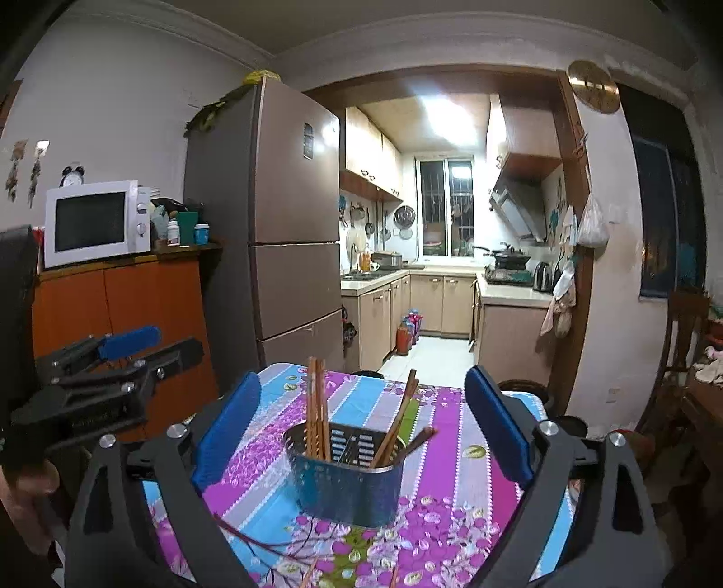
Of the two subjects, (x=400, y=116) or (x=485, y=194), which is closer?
(x=400, y=116)

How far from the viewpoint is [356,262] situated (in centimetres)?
303.4

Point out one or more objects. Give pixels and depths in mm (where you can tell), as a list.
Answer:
- orange cabinet (136, 307): 694 mm
- white microwave (94, 221)
- shiny metal utensil holder (349, 488): 266 mm

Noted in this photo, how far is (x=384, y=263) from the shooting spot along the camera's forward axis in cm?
309.0

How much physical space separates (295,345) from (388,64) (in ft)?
5.316

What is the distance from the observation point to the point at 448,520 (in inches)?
11.22

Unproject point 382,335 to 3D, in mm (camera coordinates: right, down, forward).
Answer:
(172, 308, 2381)

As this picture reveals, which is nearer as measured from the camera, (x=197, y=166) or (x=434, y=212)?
(x=197, y=166)

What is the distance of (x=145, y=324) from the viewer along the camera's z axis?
2.395ft

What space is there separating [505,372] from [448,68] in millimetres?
1841

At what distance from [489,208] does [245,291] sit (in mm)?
3104

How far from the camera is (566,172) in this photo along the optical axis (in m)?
1.123

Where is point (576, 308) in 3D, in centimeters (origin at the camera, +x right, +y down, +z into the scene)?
(110.1, 4.7, 112.1)

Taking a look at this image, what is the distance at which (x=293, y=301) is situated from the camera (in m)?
1.093

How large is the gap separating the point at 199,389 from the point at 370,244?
276.0 centimetres

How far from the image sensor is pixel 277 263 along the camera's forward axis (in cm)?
100.2

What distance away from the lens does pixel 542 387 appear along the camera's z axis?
4.381ft

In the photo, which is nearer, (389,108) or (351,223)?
(389,108)
